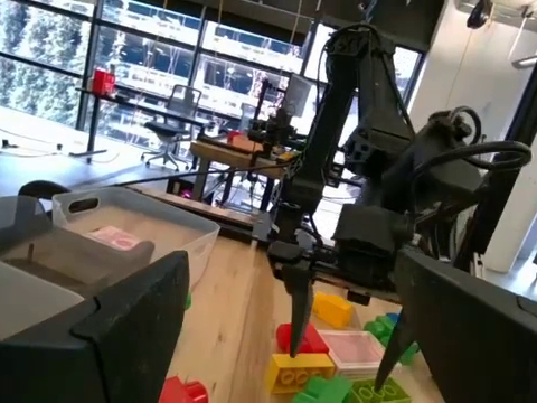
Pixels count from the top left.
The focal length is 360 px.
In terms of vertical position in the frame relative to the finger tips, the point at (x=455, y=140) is further up.
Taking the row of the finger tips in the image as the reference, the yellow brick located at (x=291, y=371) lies below it.
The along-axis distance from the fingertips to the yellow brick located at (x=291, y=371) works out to 17.8 centimeters.
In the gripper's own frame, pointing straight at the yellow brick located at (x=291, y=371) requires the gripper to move down.
